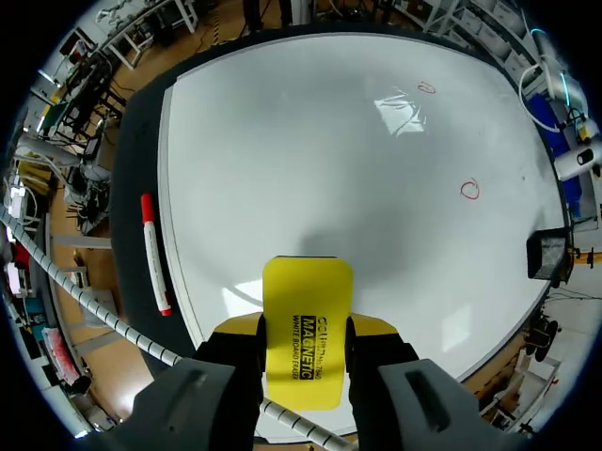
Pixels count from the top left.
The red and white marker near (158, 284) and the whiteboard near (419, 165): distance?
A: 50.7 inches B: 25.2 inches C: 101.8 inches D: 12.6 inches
D

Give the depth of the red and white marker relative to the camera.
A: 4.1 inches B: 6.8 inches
B

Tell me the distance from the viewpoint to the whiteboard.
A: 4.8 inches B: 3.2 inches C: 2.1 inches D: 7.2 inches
D

